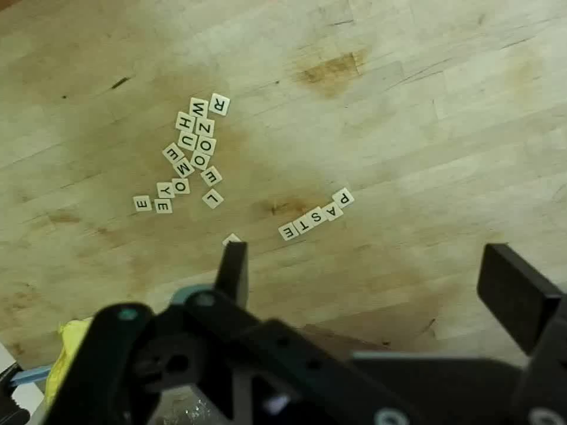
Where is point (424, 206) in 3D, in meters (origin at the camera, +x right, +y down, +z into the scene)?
(0.156, -0.007, 0.481)

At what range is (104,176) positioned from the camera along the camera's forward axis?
50.4 cm

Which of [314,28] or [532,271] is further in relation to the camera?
[314,28]

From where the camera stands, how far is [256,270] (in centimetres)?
54.3

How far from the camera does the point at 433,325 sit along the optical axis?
1.818 feet

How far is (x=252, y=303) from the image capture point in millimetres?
569

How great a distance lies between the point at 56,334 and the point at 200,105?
0.42 metres

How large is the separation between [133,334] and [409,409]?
0.06 m

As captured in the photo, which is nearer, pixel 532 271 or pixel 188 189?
pixel 532 271

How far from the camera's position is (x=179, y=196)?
1.658 ft

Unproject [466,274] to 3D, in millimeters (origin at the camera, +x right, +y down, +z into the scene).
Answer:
(217, 73, 515)

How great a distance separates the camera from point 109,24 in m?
0.43

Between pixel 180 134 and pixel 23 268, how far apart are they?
0.31 m

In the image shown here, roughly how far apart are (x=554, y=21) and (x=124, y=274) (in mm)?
545

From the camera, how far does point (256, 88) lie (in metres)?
0.44

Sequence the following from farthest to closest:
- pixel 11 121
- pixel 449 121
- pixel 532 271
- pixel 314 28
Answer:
pixel 11 121 > pixel 449 121 > pixel 314 28 > pixel 532 271

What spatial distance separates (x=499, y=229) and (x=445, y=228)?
58 mm

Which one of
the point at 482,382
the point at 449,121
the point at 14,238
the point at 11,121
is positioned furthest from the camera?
the point at 14,238

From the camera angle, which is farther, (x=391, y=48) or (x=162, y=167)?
(x=162, y=167)

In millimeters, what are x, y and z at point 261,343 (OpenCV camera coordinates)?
(-5, 27, 90)

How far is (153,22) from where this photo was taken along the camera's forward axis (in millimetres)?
421

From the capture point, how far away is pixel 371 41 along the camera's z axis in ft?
1.34

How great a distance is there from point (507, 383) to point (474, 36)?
39.0cm
